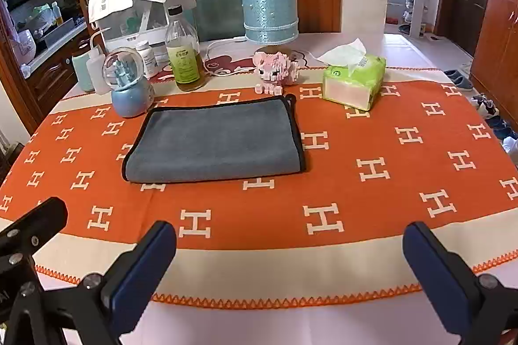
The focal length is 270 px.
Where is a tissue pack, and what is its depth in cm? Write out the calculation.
Location: (350, 86)
Endpoints: (325, 69), (380, 86)
Size in the image = √((380 - 325)² + (86 - 69)²) = 58 px
Physical size ≈ 11.2 cm
Depth = focal length × physical size / size in the image = 270 × 11.2 / 58 = 52.1 cm
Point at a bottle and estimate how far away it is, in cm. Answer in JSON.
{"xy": [181, 36], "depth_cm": 50.6}
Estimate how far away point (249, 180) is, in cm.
39.9
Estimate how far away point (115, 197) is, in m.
0.374
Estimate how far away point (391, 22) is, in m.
2.994
